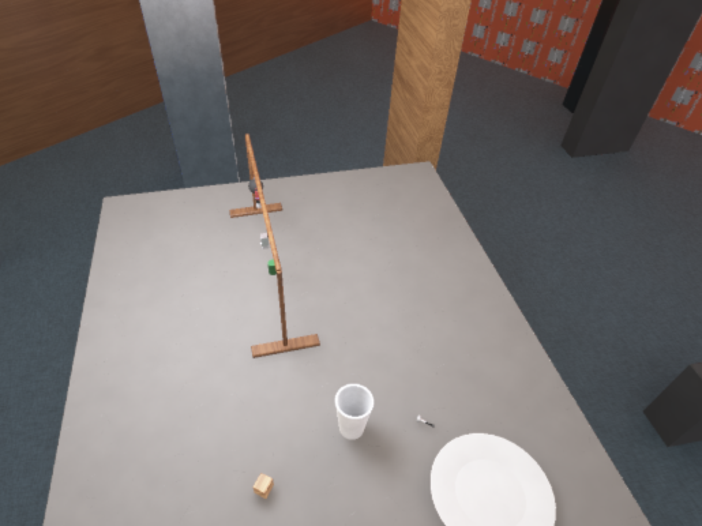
How much distance separates the camera from the cup at column 353, row 406 (cm)? Round it. Number only.
100

What's the depth to the plate at column 492, row 496 (cm)? Round it. Number only.
93

what depth is the spot at column 214, row 179 at
I need it in cm. Round it. Number only.
230

Report the depth value at the spot at column 674, row 315. I need it in cm. Round it. Number only.
227

What's the depth to the spot at column 491, row 386 (cm)? Round it. Number only.
110

What is the distance between the camera and the spot at column 241, row 213 (cm)? Round it. Number only.
146

